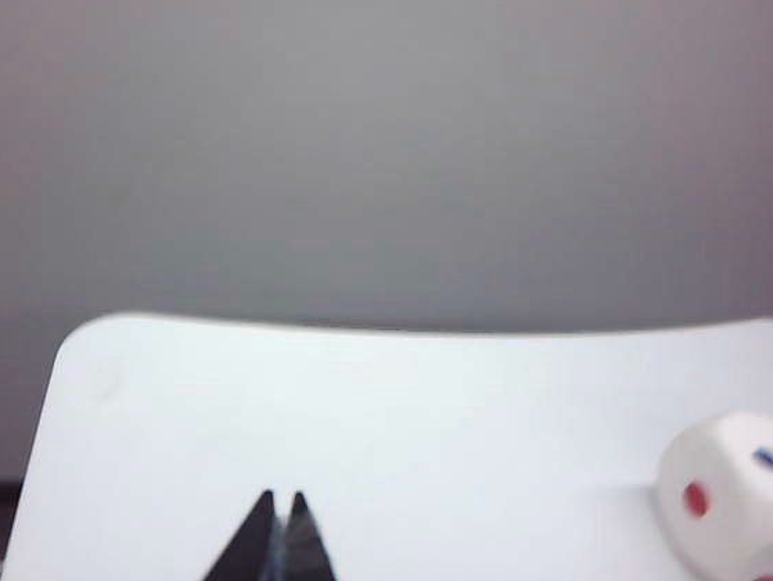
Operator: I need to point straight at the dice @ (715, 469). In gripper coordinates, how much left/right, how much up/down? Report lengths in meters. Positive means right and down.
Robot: [0.22, 0.20]
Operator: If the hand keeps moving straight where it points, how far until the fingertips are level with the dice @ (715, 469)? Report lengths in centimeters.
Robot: 20
